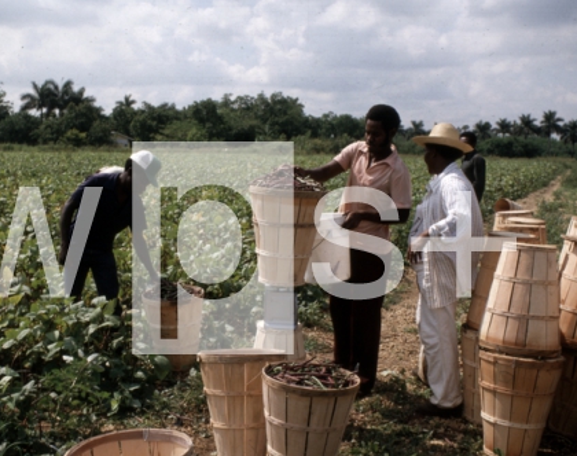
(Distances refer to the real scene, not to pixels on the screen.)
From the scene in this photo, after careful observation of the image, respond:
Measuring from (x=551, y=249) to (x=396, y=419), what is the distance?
140 centimetres

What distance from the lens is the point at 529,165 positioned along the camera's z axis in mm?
42831

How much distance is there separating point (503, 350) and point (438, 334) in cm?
57

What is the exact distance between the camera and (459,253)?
160 inches

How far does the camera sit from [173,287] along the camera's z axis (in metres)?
4.91

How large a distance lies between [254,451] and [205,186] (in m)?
11.9

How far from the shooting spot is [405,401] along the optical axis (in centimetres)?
448

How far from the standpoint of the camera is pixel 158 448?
8.29ft

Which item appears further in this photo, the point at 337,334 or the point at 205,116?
the point at 205,116

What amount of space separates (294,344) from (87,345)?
1.53m

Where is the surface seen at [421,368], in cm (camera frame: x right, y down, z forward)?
(94, 101, 487)

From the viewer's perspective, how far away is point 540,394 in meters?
3.55

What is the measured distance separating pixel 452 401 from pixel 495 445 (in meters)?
0.57

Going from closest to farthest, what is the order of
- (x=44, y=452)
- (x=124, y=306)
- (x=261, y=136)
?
(x=44, y=452)
(x=124, y=306)
(x=261, y=136)

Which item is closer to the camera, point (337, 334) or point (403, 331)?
point (337, 334)

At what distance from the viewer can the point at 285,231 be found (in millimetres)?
3774

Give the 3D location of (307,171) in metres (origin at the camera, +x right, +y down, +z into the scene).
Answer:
(0.11, -0.36, 4.26)

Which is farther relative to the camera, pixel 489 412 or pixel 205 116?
pixel 205 116

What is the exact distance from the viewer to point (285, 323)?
12.9 ft

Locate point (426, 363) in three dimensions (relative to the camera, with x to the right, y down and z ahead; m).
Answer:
(0.87, 0.86, 4.30)

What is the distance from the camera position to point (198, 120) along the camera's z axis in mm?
47596

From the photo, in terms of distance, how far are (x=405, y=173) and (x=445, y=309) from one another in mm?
858

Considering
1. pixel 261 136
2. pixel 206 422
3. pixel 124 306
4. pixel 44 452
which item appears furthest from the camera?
pixel 261 136
